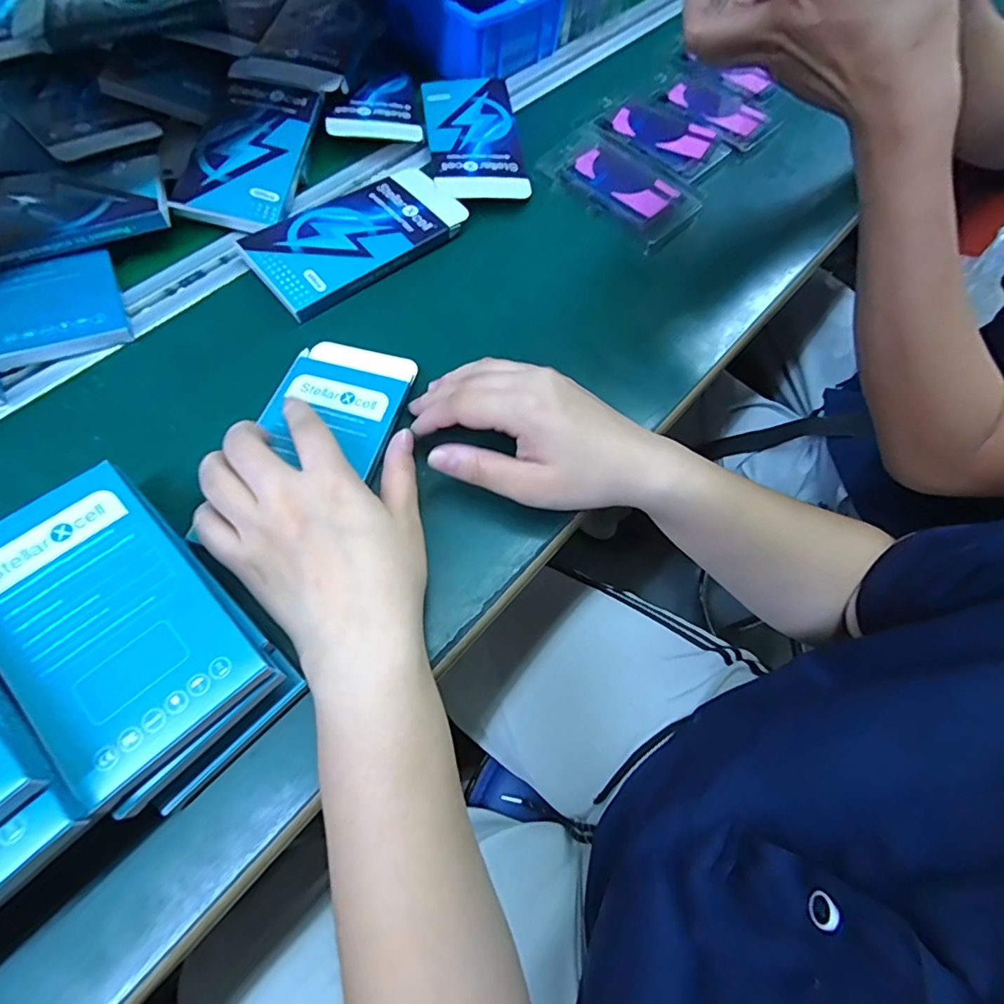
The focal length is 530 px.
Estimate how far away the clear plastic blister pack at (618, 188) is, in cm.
44.8
